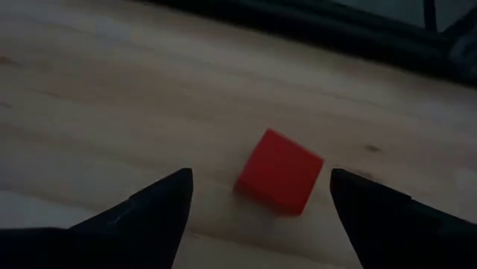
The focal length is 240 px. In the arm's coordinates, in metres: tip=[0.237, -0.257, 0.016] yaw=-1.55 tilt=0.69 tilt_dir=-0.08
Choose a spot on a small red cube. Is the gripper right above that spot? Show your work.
Small red cube: pixel (279, 173)
Where the gripper would land: (264, 176)
Error right in the picture: about 0.007 m
Error up in the picture: about 0.001 m
Picture right, in the arm's axes = (cos(yaw), sin(yaw)) = (cos(-1.55), sin(-1.55)) = (0.021, -1.000)
Picture up, in the arm's axes = (-sin(yaw), cos(yaw)) = (1.000, 0.021)
Move = error right * picture right + error up * picture up = 0.007 * (0.021, -1.000) + 0.001 * (1.000, 0.021) = (0.001, -0.007) m
Goal = tip + move = (0.237, -0.257) + (0.001, -0.007) = (0.238, -0.264) m
Length of the move = sqrt(0.001^2 + (-0.007)^2) = 0.007 m
Lined up (within 0.02 m)? 0.007 < 0.02, so yes
